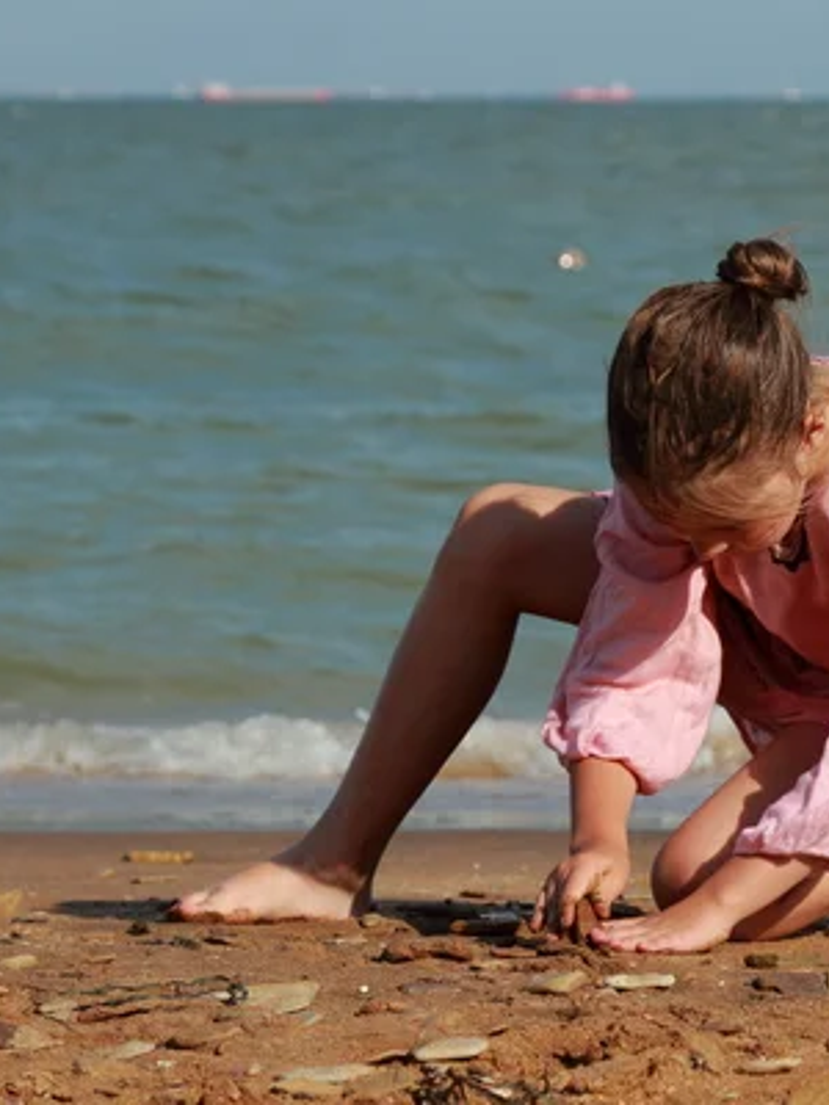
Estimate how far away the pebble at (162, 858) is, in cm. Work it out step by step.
Endpoints: (122, 856), (194, 857)
Real span ≈ 14.2 cm
Apparent span = √((194 − 122)² + (857 − 856)²) = 72 px
Focal length ≈ 2410 px
Depth = focal length × real span / apparent span = 2410 × 14.2 / 72 = 475.3 cm
